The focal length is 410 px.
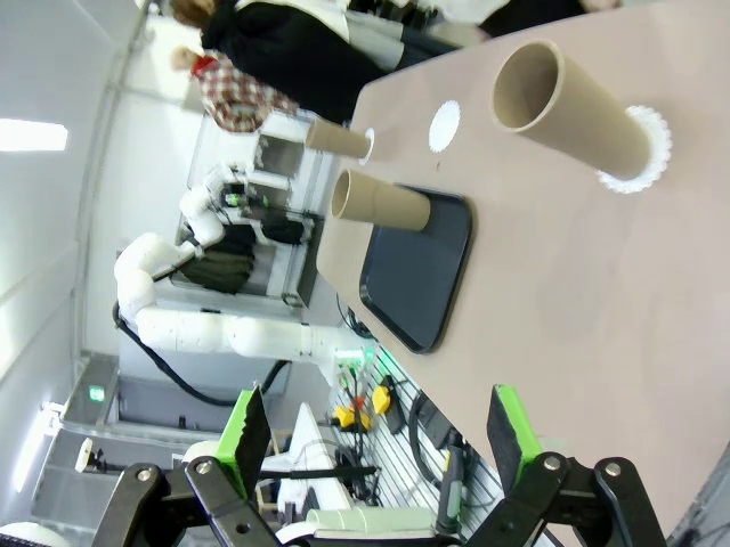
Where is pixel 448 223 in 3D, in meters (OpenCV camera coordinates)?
(0.129, -0.100, 0.645)

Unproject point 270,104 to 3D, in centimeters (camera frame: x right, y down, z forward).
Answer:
(-56.7, -107.0, 221.1)

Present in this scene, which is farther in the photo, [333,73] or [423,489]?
[333,73]

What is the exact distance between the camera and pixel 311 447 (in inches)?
51.08

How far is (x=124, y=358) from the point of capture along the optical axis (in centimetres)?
400.2

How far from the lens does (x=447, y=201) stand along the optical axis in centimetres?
65.7

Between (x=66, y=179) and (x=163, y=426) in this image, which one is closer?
(x=66, y=179)

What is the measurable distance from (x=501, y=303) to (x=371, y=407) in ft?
2.254

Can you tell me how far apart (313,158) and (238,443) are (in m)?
4.511

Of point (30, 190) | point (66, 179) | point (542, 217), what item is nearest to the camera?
point (542, 217)

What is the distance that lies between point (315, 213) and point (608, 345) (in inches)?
169.22

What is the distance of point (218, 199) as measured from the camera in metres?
1.207

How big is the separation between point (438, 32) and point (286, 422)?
4.133 metres

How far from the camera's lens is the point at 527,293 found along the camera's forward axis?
1.554 ft

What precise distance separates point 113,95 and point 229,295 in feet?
8.343

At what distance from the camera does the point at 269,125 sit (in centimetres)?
410.2

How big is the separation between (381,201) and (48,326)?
150.30 inches

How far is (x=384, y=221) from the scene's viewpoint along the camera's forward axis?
2.248 feet

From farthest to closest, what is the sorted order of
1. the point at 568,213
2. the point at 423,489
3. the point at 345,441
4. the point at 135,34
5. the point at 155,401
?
the point at 155,401 → the point at 135,34 → the point at 345,441 → the point at 423,489 → the point at 568,213

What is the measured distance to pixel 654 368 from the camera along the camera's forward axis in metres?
0.304

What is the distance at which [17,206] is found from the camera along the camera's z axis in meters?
2.146

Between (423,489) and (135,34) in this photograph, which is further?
(135,34)

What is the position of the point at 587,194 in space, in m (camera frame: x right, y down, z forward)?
(0.242, -0.102, 0.402)
